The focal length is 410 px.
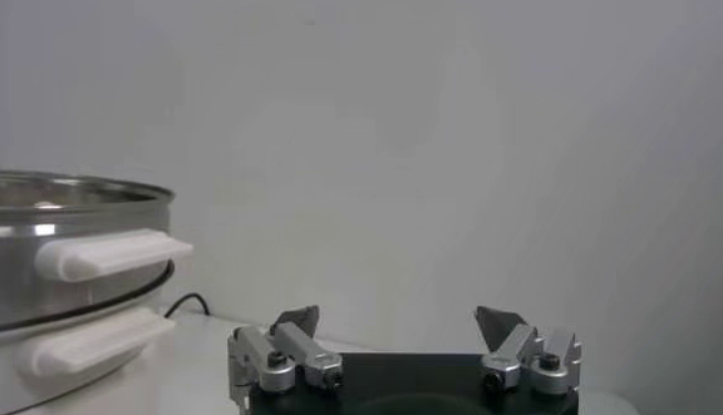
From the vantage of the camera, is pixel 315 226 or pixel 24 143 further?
pixel 24 143

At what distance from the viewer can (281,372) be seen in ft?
0.472

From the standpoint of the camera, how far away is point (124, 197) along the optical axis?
0.446m

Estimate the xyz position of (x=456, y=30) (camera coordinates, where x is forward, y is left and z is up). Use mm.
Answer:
(544, -126, 234)

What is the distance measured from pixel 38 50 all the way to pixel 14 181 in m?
0.412

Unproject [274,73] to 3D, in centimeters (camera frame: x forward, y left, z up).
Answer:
(62.3, 12.9, 20.0)

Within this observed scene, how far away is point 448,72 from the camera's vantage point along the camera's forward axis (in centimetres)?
55.0

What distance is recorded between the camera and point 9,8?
29.15 inches

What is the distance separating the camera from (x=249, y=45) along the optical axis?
63.1 cm

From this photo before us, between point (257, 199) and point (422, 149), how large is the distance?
264mm

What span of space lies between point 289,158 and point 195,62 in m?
0.217

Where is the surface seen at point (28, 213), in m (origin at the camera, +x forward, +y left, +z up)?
(0.244, 0.192, -0.004)

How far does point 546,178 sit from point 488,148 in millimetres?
84

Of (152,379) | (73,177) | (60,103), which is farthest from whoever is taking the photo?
(60,103)

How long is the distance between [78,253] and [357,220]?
389 millimetres

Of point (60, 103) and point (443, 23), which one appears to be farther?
point (60, 103)

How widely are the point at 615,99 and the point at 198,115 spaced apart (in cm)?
59.4

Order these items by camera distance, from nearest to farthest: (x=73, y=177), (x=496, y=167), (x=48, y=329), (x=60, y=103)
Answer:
1. (x=48, y=329)
2. (x=73, y=177)
3. (x=496, y=167)
4. (x=60, y=103)

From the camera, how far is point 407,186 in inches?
22.74

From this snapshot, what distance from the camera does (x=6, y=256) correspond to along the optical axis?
0.239 metres

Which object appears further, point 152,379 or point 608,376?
point 608,376

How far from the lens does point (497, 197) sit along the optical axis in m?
0.545

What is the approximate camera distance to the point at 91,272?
24.3 centimetres
